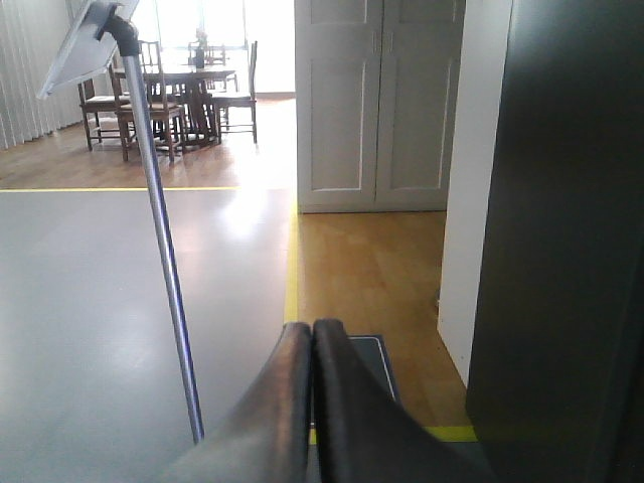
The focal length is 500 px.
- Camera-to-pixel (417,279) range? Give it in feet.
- 6.7 feet
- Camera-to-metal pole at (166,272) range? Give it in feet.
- 2.9 feet
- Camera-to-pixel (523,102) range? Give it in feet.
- 3.1 feet
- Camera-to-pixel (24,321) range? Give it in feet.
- 6.6 feet
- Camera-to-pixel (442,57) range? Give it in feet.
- 8.0 feet
